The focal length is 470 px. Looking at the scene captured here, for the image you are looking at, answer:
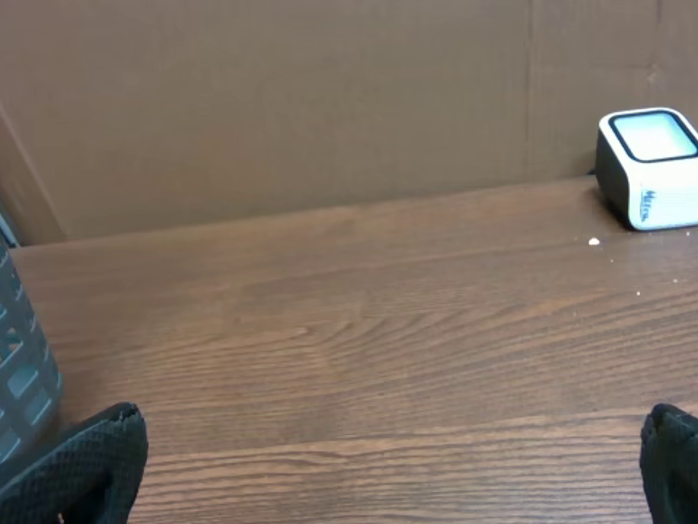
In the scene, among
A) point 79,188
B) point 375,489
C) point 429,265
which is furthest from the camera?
point 79,188

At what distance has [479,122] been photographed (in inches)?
22.80

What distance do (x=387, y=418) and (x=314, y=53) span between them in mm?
433

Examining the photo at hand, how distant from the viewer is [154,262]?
0.58 meters

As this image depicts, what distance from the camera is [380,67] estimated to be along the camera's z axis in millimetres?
560

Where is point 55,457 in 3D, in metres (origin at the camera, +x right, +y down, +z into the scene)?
(-0.044, 0.030, 0.074)

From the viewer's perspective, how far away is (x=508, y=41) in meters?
0.53

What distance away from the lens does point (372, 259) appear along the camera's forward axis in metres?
0.50

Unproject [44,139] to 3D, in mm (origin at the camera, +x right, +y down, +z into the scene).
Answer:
(-401, -163, 654)

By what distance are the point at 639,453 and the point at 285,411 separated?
278 millimetres

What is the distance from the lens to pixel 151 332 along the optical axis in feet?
1.47

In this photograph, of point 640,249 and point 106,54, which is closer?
point 640,249

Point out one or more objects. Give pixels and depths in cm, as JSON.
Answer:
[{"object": "brown cardboard wall", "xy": [282, 102], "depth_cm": 59.4}]

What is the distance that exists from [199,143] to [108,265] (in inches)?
7.50

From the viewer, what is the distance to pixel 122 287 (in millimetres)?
537

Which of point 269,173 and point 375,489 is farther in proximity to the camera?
point 269,173

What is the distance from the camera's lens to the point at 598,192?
53.8cm

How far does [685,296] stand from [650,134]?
195 millimetres
